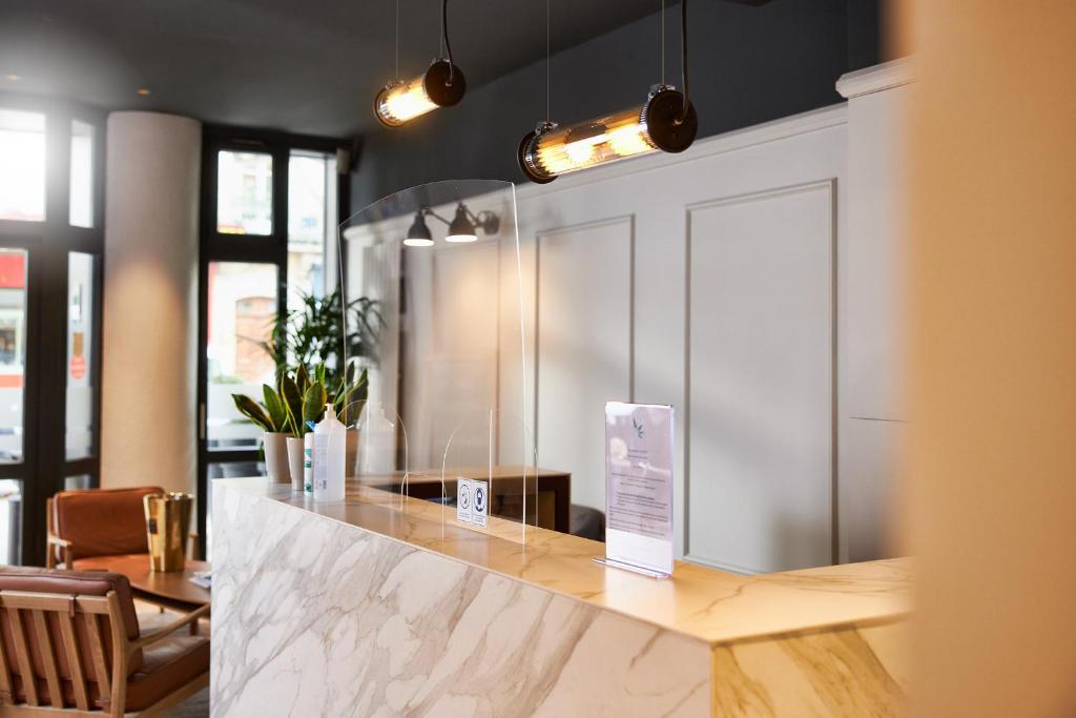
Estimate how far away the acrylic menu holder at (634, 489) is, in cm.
143.6
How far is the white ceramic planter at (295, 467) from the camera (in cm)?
270.5
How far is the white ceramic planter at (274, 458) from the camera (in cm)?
280.9
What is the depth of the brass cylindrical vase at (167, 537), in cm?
431.6
